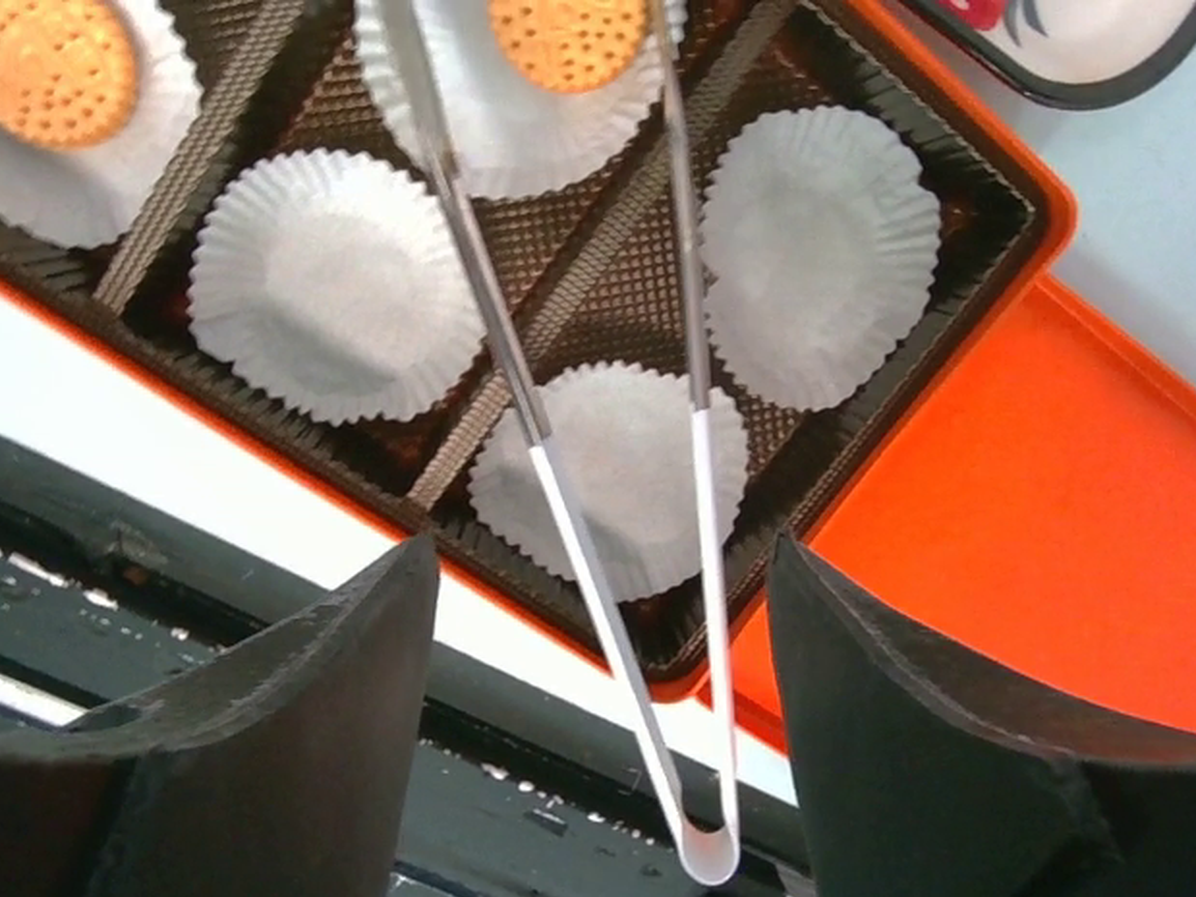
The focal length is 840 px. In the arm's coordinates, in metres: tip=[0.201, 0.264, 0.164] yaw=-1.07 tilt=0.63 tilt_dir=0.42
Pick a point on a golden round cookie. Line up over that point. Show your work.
Golden round cookie: pixel (41, 49)
Spot straight below the gripper: (577, 405)
Gap right in the picture ≈ -0.156 m
Gap up in the picture ≈ 0.108 m
Picture right, in the arm's axes = (cos(yaw), sin(yaw)) = (cos(-1.07), sin(-1.07)) = (0.480, -0.877)
Picture up, in the arm's axes = (-sin(yaw), cos(yaw)) = (0.877, 0.480)
Move = gap right * picture right + gap up * picture up = -0.156 * (0.480, -0.877) + 0.108 * (0.877, 0.480) = (0.020, 0.189) m
Goal = tip + move = (0.201, 0.264) + (0.020, 0.189) = (0.221, 0.453) m
Length of the move = sqrt(0.020^2 + 0.189^2) = 0.190 m
Lined up before moving (within 0.02 m)? 0.190 >= 0.02, so no
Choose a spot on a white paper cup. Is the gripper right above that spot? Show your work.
White paper cup: pixel (70, 194)
Spot straight below the gripper: (577, 405)
Gap right in the picture ≈ -0.154 m
Gap up in the picture ≈ 0.068 m
Picture right, in the arm's axes = (cos(yaw), sin(yaw)) = (cos(-1.07), sin(-1.07)) = (0.480, -0.877)
Picture up, in the arm's axes = (-sin(yaw), cos(yaw)) = (0.877, 0.480)
Move = gap right * picture right + gap up * picture up = -0.154 * (0.480, -0.877) + 0.068 * (0.877, 0.480) = (-0.014, 0.168) m
Goal = tip + move = (0.201, 0.264) + (-0.014, 0.168) = (0.187, 0.432) m
Length of the move = sqrt((-0.014)^2 + 0.168^2) = 0.169 m
Lined up (within 0.02 m)? 0.169 >= 0.02, so no
